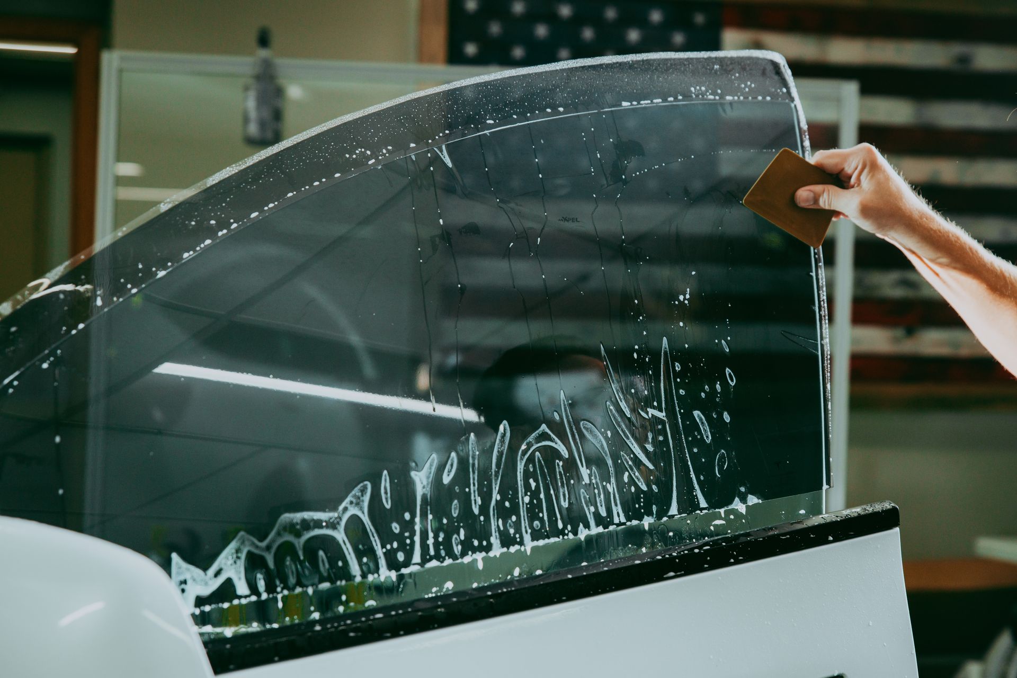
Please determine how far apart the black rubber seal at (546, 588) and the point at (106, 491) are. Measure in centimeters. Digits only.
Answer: 37.7
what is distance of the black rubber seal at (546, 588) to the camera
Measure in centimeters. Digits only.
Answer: 84.2
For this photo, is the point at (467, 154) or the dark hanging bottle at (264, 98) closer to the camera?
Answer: point at (467, 154)
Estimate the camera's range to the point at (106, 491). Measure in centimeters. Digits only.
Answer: 77.4
